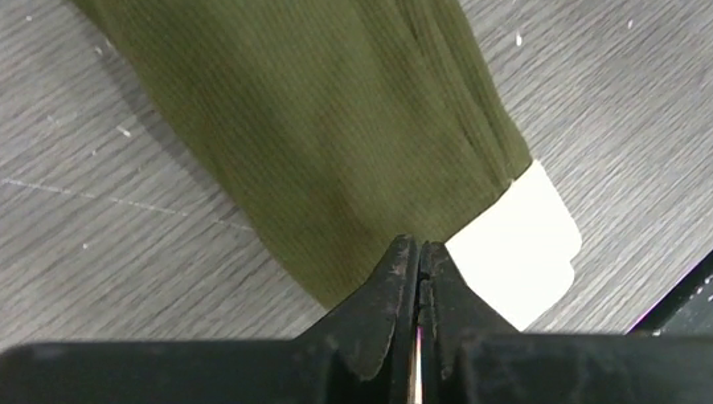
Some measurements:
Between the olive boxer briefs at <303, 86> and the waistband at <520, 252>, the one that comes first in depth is the olive boxer briefs.
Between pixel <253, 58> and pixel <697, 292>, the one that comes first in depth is pixel <253, 58>.
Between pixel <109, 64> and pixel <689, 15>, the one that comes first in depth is pixel <109, 64>.
